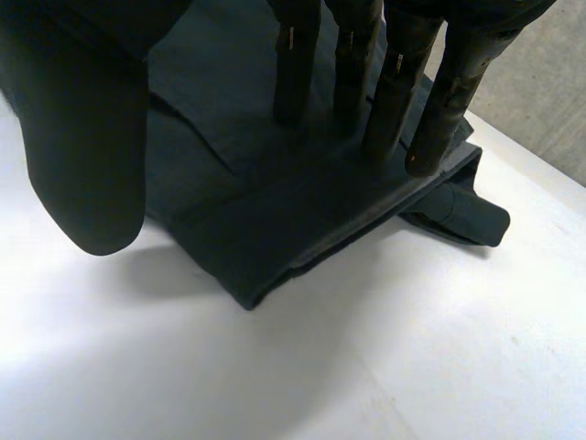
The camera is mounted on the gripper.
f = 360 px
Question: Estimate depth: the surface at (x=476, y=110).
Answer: I'd say 60.6 centimeters.

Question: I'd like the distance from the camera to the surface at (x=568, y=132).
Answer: I'd estimate 51.4 centimeters.

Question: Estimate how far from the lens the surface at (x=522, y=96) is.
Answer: Somewhere near 55.2 centimeters.

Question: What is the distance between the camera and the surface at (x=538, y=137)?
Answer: About 54.2 centimeters.

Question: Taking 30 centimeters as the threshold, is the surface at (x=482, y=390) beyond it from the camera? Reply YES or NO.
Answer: NO

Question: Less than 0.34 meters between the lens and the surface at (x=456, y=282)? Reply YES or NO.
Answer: YES

